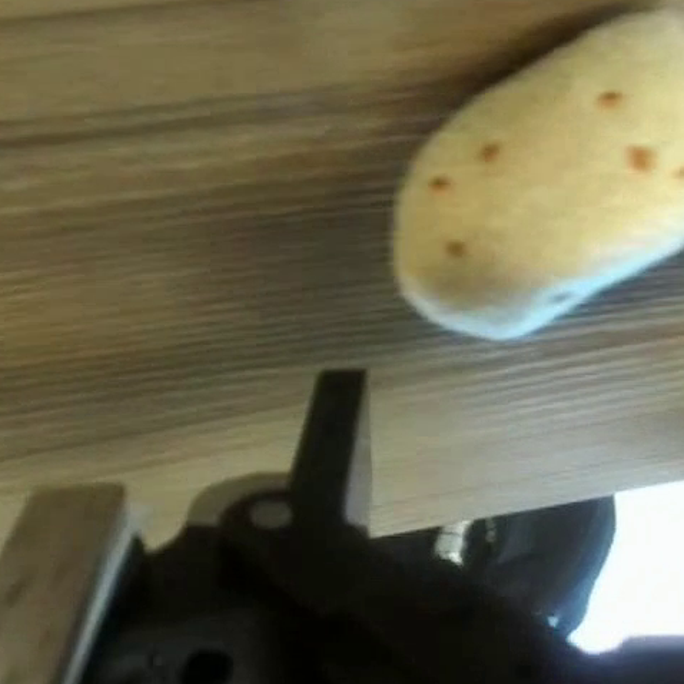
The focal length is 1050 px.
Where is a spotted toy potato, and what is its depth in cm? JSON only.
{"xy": [564, 185], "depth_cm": 15.8}
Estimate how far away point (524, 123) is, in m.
0.159
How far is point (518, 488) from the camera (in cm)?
26.4
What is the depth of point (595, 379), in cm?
23.5
